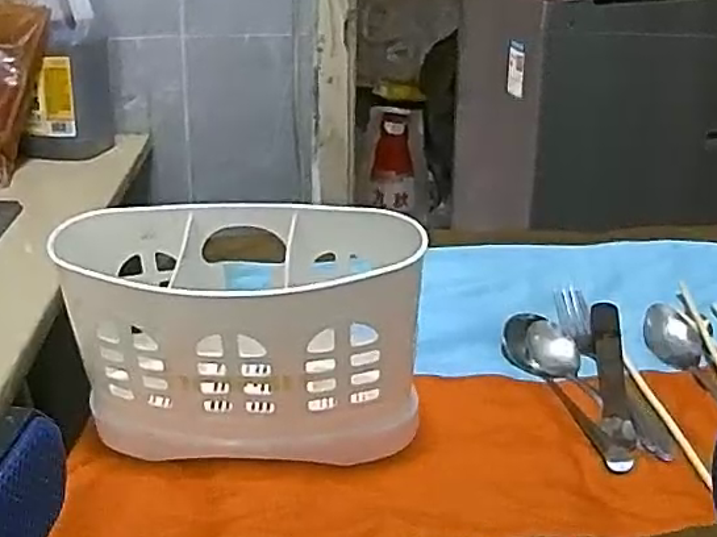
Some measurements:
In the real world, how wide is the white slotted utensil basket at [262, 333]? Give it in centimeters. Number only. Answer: 17.8
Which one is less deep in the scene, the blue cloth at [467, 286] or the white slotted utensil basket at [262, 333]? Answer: white slotted utensil basket
